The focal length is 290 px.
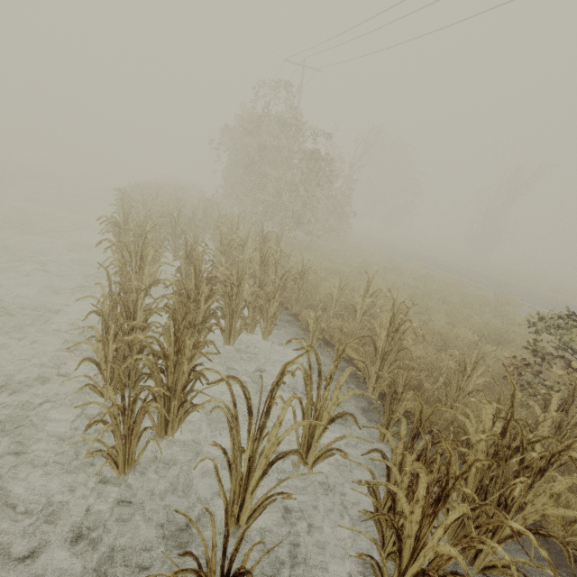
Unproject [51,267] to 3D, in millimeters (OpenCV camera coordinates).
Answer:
(-6316, -565, 7699)

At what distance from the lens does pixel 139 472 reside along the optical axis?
3096mm

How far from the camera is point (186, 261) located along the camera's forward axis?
21.4 feet

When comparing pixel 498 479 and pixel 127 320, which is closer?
pixel 498 479

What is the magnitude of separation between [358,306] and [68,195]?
21.7 meters

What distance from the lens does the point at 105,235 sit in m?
11.8

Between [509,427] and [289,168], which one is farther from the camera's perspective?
[289,168]

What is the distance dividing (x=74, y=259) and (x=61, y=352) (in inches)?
203

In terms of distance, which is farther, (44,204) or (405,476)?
(44,204)

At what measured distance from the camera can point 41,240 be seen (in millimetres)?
9609

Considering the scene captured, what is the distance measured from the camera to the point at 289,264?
9.44 meters

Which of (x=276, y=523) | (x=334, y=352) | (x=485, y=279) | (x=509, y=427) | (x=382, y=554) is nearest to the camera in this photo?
(x=382, y=554)

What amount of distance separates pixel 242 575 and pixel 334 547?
6.09ft

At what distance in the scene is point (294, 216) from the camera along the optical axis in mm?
15375

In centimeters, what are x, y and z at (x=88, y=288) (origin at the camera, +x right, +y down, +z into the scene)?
(-481, 1, 695)

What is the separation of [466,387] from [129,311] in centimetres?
483

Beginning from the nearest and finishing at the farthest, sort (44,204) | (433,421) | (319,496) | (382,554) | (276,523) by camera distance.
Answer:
(382,554) → (276,523) → (319,496) → (433,421) → (44,204)

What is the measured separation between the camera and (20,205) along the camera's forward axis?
44.9 ft
